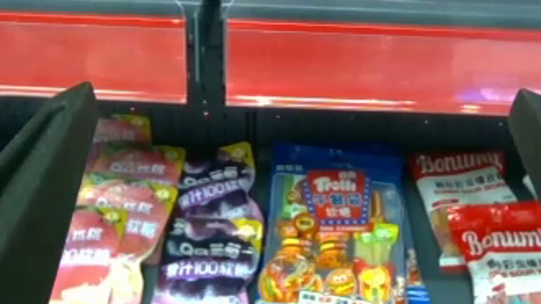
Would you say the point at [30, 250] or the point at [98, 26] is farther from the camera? point at [98, 26]
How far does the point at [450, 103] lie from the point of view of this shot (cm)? 24.7
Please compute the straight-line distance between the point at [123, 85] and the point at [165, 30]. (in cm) 3.3
